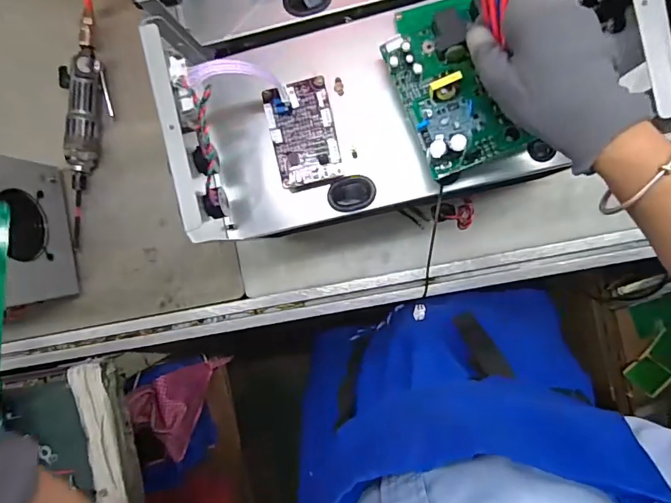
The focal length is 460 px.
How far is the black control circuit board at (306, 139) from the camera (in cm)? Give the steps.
Edges: (290, 83), (315, 184)
Actual size across the view ~ 9.6 cm
Size in the image = sqrt((315 - 290)**2 + (184 - 83)**2) = 104 px
Distance from the camera = focal length * actual size / size in the image = 460 * 9.6 / 104 = 42.5 cm
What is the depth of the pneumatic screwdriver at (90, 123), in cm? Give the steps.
Edges: (90, 0), (75, 248)
Actual size across the view ~ 34.3 cm
Size in the image = sqrt((90 - 75)**2 + (248 - 0)**2) = 248 px
Distance from the camera = focal length * actual size / size in the image = 460 * 34.3 / 248 = 63.6 cm
